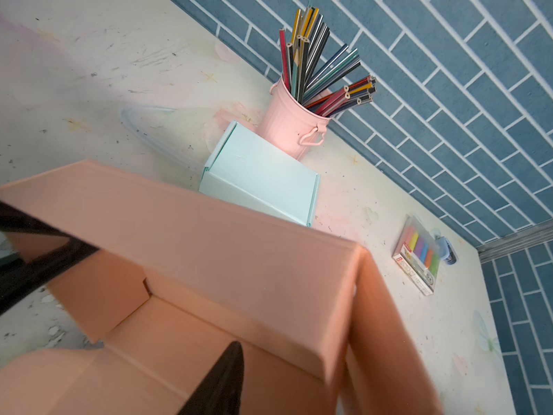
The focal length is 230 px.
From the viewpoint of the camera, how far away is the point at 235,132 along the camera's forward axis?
0.347 m

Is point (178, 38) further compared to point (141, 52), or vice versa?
point (178, 38)

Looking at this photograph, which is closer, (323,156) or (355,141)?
(323,156)

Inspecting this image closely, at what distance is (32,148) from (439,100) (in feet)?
2.072

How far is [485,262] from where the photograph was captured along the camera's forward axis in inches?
25.25

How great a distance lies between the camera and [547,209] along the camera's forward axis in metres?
0.511

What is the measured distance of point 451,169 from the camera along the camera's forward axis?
540 millimetres

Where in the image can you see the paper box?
(216, 251)

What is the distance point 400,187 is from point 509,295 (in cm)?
38.9

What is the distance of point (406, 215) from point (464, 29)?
1.124 ft

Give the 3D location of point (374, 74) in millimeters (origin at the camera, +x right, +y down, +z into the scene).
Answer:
(206, -257, 476)

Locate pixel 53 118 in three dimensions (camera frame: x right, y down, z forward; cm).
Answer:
(-24.5, -9.2, 29.5)

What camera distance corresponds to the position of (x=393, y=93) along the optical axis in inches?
19.05

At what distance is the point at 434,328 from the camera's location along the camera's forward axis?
15.69 inches

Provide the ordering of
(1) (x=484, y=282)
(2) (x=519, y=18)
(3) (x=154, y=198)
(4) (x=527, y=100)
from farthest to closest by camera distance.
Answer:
1. (1) (x=484, y=282)
2. (4) (x=527, y=100)
3. (2) (x=519, y=18)
4. (3) (x=154, y=198)

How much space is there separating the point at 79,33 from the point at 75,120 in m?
0.151

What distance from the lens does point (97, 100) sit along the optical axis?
32.9 cm

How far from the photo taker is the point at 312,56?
34.6 cm
